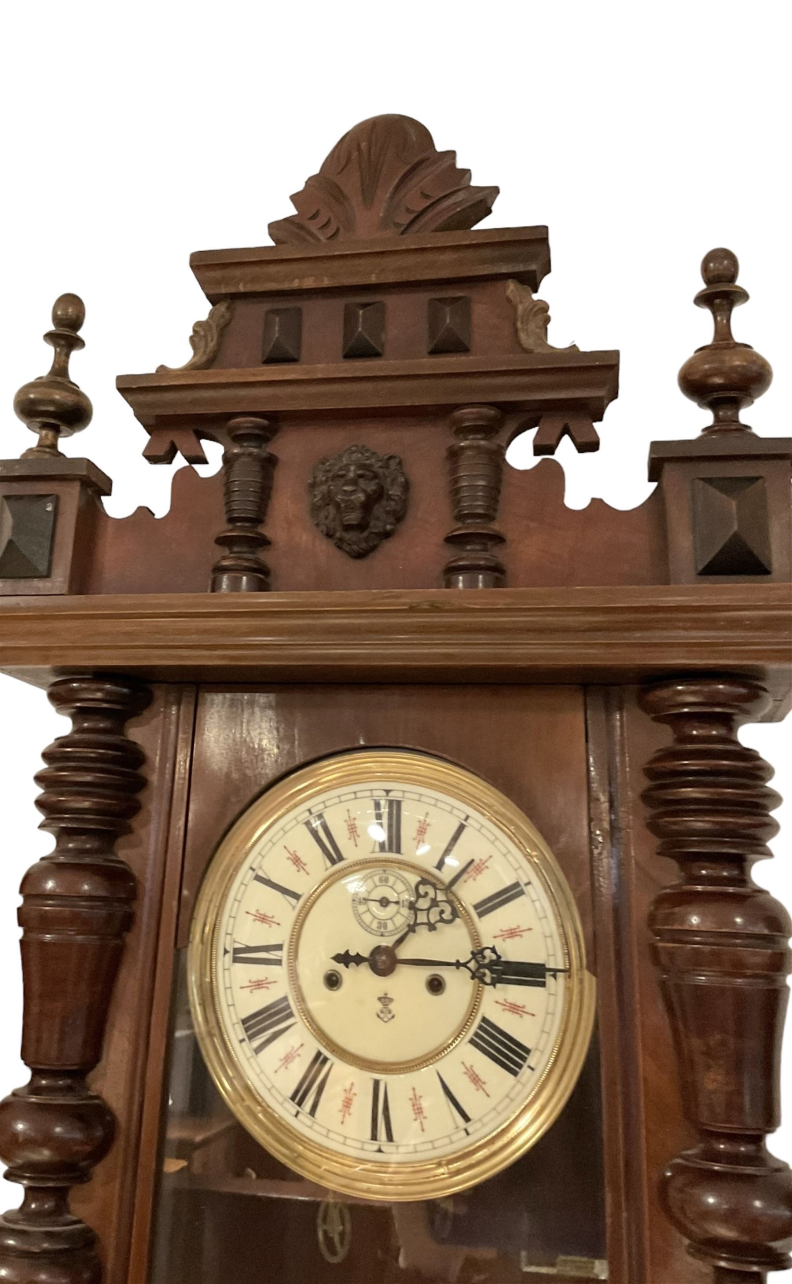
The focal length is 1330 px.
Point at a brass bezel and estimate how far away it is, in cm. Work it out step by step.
Location: (222, 1049)
Edges: (338, 757), (438, 1196)
Span in pixels = sqrt((438 - 338)^2 + (1196 - 757)^2) = 450 px
Actual span ≈ 20.8 cm
Depth = focal length * actual span / span in pixels = 1330 * 20.8 / 450 = 61.5 cm
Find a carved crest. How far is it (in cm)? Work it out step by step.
Location: (385, 188)
Edges: (270, 224), (496, 188)
Span in pixels = sqrt((496 - 270)^2 + (224 - 188)^2) = 229 px
Actual span ≈ 12.3 cm
Depth = focal length * actual span / span in pixels = 1330 * 12.3 / 229 = 71.4 cm
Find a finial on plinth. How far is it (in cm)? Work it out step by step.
Location: (724, 356)
Edges: (719, 249), (727, 431)
Span in pixels = sqrt((727 - 719)^2 + (431 - 249)^2) = 182 px
Actual span ≈ 8.7 cm
Depth = focal length * actual span / span in pixels = 1330 * 8.7 / 182 = 63.6 cm
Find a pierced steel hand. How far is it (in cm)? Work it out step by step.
Location: (474, 966)
Edges: (333, 955), (566, 971)
Span in pixels = sqrt((566 - 333)^2 + (971 - 955)^2) = 234 px
Actual span ≈ 10.7 cm
Depth = focal length * actual span / span in pixels = 1330 * 10.7 / 234 = 60.8 cm
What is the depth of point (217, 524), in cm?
68.2
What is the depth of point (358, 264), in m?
0.69
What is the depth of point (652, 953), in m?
0.60
